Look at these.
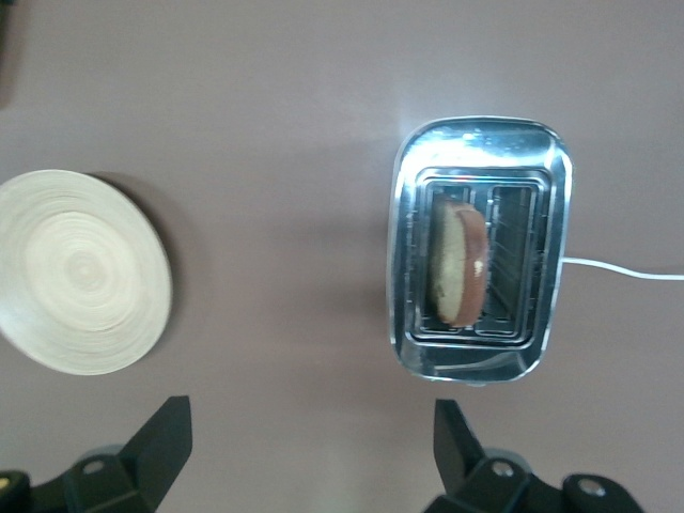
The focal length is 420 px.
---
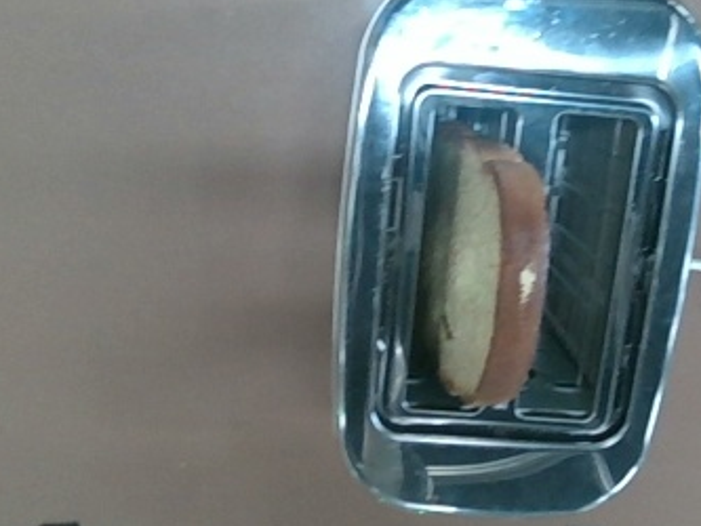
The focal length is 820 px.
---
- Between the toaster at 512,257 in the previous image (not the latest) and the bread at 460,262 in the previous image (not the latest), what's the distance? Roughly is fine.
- 98 millimeters
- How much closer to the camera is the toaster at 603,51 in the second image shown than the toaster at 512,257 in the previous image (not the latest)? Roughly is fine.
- 79 millimeters
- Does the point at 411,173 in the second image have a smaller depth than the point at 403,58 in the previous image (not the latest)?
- yes
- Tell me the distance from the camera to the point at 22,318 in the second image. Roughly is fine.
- 550 millimeters
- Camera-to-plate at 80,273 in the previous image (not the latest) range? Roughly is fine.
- 618 millimeters
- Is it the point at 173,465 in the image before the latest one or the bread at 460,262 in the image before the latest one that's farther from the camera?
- the bread at 460,262 in the image before the latest one
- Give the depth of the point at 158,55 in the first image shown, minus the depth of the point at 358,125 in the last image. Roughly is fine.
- 199 millimeters
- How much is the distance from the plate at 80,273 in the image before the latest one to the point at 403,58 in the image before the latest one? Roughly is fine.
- 553 millimeters
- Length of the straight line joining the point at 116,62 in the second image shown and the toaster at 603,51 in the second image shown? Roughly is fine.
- 309 millimeters
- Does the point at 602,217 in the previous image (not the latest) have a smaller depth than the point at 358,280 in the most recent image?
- no
